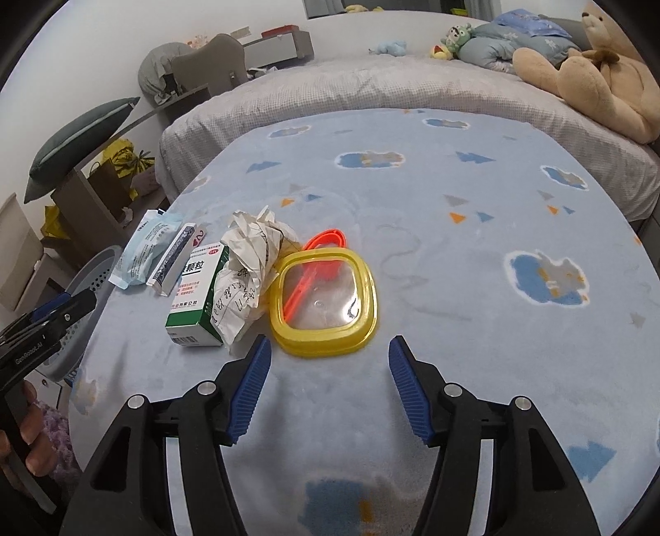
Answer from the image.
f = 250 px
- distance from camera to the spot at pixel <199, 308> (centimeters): 15
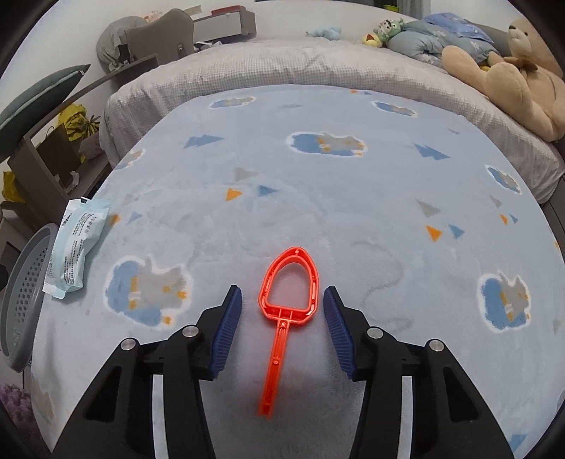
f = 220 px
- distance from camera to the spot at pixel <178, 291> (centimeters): 13
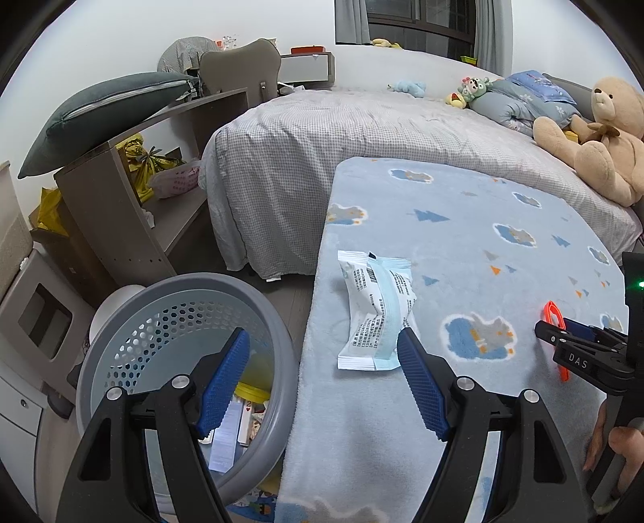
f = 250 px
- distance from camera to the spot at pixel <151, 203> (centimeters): 72
